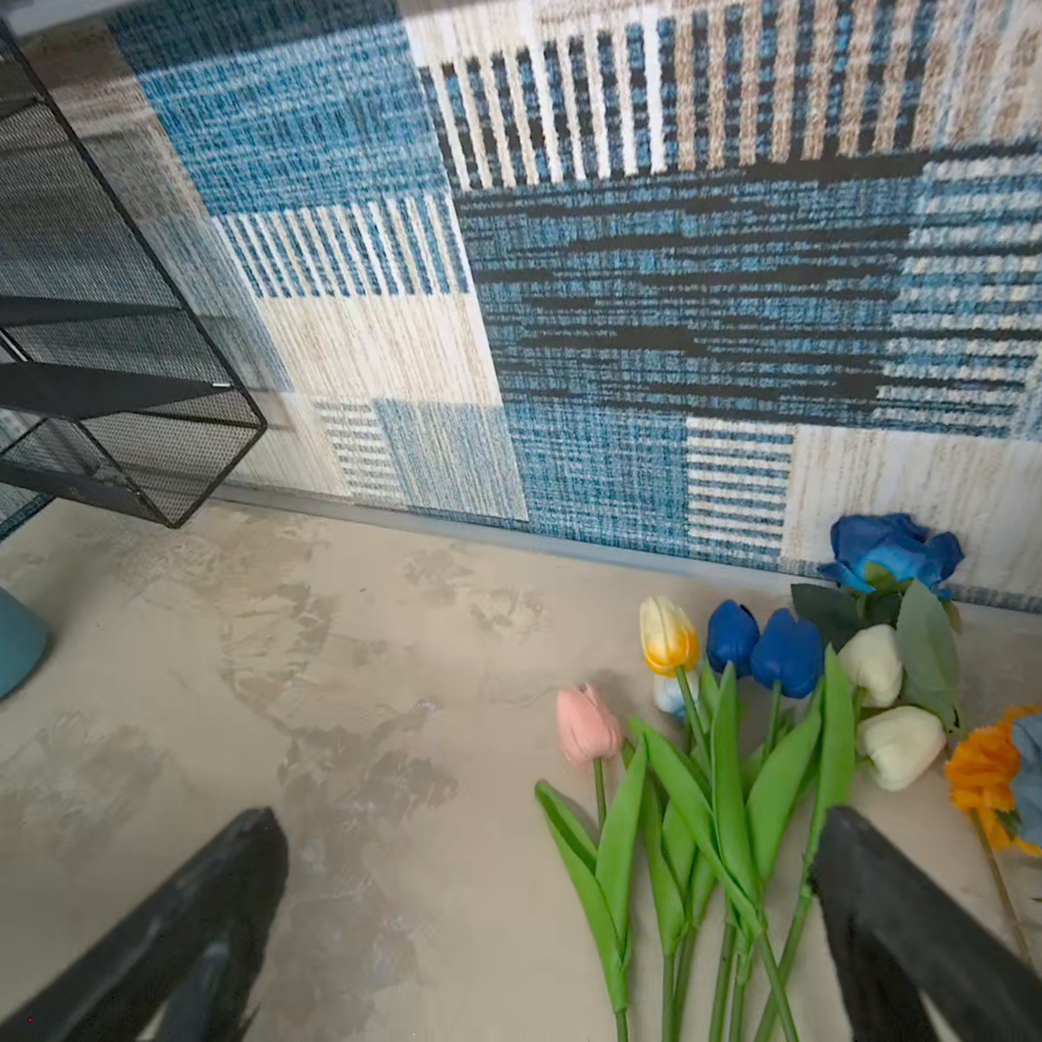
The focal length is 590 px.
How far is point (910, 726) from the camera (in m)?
0.300
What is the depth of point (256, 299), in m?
0.481
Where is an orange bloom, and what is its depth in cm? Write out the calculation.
Location: (979, 775)
Edge pixels: (995, 722), (998, 851)
Size in the image = sqrt((998 - 995)**2 + (851 - 722)**2) = 129 px
Real size ~ 6.1 cm
Distance from the camera = focal length * real size / size in the image = 590 * 6.1 / 129 = 27.9 cm
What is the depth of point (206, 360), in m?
0.528
